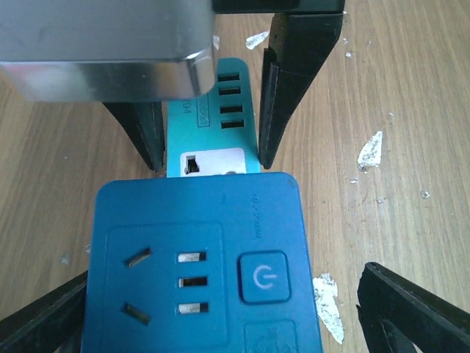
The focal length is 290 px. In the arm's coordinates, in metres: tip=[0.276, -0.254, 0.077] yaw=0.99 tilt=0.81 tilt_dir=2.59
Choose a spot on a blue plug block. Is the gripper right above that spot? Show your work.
Blue plug block: pixel (200, 266)
Spot straight below the gripper: (236, 283)
Offset right in the image ≈ -0.008 m
Offset up in the image ≈ 0.003 m
Image right, in the arm's axes = (cos(yaw), sin(yaw)) = (cos(0.99), sin(0.99)) = (0.549, 0.836)
Image up, in the arm's axes = (-sin(yaw), cos(yaw)) = (-0.836, 0.549)
Move = offset right × image right + offset up × image up = -0.008 × (0.549, 0.836) + 0.003 × (-0.836, 0.549) = (-0.007, -0.005) m
Goal = tip + move = (0.276, -0.254) + (-0.007, -0.005) = (0.269, -0.259) m
Length of the move = √((-0.007)² + (-0.005)²) = 0.009 m
Lined up (within 0.02 m)? 0.009 < 0.02, so yes
